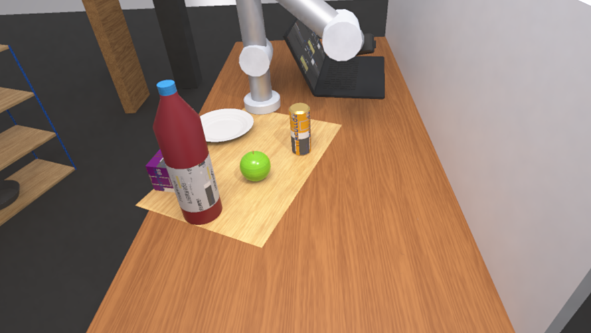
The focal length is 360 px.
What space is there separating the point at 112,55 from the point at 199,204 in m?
2.095

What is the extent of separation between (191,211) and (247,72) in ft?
1.620

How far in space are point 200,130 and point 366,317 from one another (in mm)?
443

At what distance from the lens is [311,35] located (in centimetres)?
137.7

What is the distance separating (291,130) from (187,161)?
326 mm

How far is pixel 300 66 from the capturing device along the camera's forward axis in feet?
3.868

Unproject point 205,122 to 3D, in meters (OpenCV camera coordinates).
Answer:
(-0.278, -0.136, 1.118)

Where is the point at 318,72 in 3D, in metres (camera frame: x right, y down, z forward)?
(0.086, -0.345, 1.335)

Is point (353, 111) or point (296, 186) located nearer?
point (296, 186)

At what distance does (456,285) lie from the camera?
0.643 meters

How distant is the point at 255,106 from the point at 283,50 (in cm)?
56.9

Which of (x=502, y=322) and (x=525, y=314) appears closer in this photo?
(x=525, y=314)

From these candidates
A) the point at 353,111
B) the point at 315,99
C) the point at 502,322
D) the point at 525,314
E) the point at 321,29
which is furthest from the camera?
the point at 315,99

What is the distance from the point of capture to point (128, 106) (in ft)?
8.646

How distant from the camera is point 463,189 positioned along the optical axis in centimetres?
77.3

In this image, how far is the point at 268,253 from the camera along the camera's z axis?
2.365ft

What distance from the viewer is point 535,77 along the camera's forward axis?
50.8 centimetres

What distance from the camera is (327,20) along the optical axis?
0.835 metres

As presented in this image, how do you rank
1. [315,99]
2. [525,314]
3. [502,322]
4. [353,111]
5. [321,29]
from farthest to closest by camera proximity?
[315,99] → [353,111] → [321,29] → [502,322] → [525,314]

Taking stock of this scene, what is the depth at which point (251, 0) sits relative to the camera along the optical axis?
97.1 centimetres

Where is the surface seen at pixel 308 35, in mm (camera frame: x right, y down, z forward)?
(47, -485, 1341)

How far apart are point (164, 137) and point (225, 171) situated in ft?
0.966

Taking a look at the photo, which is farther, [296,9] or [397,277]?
[296,9]
